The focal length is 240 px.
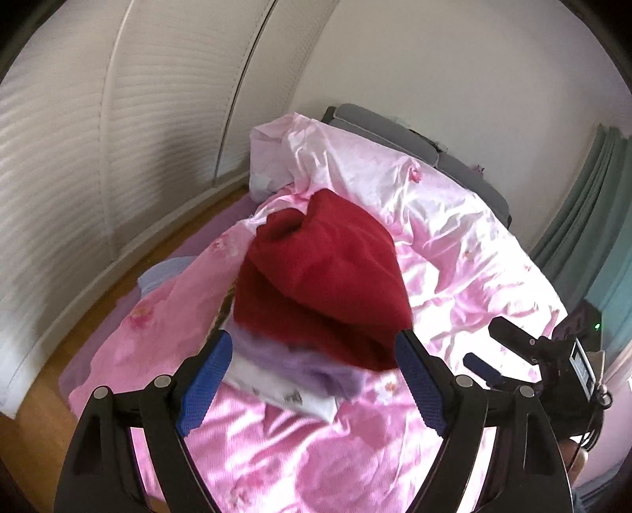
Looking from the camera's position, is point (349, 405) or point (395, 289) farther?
point (349, 405)

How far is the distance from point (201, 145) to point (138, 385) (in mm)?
1307

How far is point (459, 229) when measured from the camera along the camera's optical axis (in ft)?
1.97

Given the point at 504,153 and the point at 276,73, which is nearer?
the point at 276,73

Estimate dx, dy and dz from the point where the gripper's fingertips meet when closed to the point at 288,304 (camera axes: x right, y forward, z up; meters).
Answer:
(-0.021, 0.078, 0.003)

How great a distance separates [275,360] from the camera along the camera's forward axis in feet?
0.80

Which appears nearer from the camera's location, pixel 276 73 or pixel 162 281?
pixel 162 281

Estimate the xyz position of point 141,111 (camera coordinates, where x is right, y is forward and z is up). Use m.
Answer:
(-0.650, 0.605, 0.595)

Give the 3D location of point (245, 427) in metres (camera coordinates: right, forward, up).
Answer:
(-0.089, 0.265, -0.213)

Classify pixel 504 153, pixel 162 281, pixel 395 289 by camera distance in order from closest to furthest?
pixel 395 289
pixel 162 281
pixel 504 153

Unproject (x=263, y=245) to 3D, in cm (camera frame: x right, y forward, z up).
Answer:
(-3.8, 18.8, 1.7)

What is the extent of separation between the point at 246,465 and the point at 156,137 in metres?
1.15

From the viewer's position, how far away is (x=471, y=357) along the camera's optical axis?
0.724 feet

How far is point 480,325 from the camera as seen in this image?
52.2 cm

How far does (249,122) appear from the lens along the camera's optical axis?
58.48 inches

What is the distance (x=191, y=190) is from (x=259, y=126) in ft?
2.87

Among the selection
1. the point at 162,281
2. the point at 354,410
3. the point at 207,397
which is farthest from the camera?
the point at 162,281

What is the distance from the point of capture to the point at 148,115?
659 millimetres

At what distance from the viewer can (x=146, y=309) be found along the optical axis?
0.30m

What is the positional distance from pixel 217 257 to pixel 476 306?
2.224ft

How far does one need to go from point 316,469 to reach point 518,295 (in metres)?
0.74

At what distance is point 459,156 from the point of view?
5.811 feet

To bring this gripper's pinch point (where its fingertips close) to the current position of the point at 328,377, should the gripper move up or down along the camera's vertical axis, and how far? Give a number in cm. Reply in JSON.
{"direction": "down", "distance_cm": 8.7}

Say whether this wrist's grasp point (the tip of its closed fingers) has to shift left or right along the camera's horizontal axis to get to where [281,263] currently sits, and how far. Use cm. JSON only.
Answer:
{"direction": "left", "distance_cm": 2.3}

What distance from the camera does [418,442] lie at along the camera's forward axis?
285 millimetres

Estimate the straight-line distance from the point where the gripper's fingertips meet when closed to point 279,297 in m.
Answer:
0.08

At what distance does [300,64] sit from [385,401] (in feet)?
7.60
